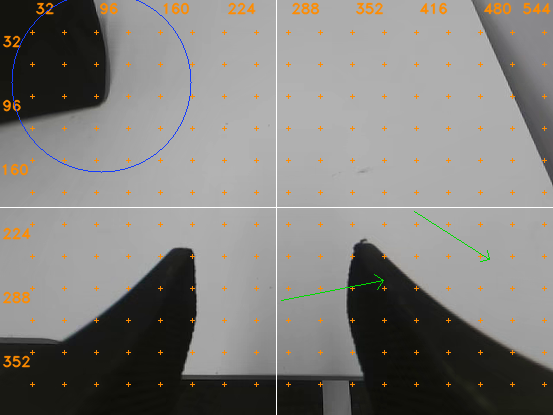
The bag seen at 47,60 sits 36.0 cm from the gripper's fingertips.
